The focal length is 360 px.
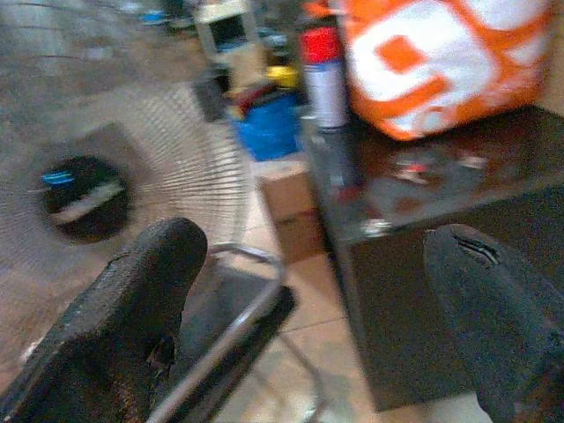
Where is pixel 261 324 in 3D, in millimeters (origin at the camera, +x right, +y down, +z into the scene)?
(-45, 205, 636)

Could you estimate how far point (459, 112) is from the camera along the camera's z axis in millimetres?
653

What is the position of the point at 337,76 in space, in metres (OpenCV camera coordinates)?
(0.108, -0.283, 0.744)

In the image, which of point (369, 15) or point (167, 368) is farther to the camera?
point (369, 15)

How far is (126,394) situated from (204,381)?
22.31 inches

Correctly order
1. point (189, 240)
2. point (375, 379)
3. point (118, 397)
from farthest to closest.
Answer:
1. point (375, 379)
2. point (189, 240)
3. point (118, 397)

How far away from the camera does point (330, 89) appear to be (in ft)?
2.496

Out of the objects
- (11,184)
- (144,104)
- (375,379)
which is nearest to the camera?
(11,184)

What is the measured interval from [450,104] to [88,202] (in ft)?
2.000

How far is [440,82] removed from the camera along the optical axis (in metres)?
0.622

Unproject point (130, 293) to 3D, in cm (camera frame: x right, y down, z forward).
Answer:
(-2.9, 1.6, 6.6)

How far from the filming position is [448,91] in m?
0.630

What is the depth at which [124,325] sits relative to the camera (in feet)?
0.210

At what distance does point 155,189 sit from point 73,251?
12.7 cm

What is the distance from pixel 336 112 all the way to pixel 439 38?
26.3 centimetres

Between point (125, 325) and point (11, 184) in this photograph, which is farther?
point (11, 184)

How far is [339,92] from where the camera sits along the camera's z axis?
76.8cm

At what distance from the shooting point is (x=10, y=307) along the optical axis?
41.4 cm

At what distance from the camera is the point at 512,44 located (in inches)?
23.38

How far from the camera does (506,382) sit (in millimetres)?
65

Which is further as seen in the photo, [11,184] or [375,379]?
[375,379]

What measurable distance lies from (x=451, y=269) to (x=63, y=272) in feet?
1.534

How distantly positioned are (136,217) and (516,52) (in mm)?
671
